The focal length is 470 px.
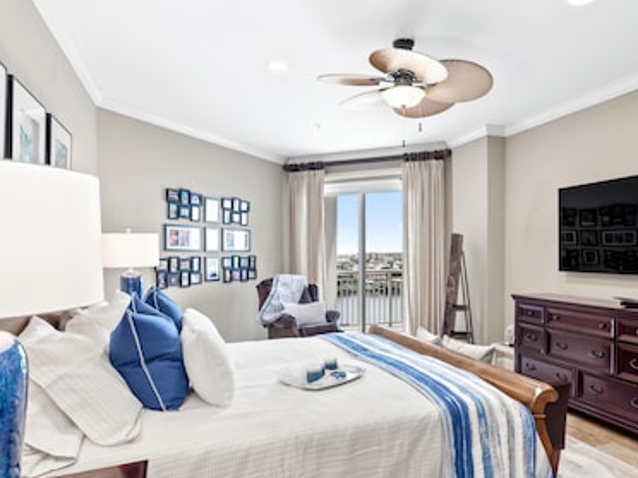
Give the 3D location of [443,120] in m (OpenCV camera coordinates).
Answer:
(1.30, -1.21, 4.78)

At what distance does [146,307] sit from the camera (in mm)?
2195

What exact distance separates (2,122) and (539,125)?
4254mm

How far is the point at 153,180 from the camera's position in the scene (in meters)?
4.89

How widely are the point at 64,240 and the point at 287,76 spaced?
10.2 feet

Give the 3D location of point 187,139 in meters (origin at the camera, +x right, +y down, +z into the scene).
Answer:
(-1.36, -1.04, 5.31)

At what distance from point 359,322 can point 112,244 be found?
370 centimetres

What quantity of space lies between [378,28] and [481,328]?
11.2 feet

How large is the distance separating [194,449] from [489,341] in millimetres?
4112

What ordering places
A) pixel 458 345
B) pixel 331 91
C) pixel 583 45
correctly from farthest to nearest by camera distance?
pixel 331 91 → pixel 583 45 → pixel 458 345

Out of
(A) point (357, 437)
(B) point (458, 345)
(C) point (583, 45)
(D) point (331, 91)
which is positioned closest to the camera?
(A) point (357, 437)

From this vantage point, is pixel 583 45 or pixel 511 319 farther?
pixel 511 319

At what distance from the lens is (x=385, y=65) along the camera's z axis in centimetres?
264

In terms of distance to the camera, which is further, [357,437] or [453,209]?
[453,209]

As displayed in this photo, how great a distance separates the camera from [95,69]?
151 inches

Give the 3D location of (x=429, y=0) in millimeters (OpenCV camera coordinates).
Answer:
(616, -1286, 2575)

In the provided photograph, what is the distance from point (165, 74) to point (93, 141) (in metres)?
0.95

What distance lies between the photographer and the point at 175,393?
1.86 m

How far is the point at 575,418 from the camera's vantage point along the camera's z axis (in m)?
3.35

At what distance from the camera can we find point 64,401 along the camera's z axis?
1600mm

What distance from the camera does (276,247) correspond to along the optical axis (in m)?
6.48

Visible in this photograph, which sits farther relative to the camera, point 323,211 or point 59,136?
point 323,211

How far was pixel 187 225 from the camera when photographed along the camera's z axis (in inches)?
204
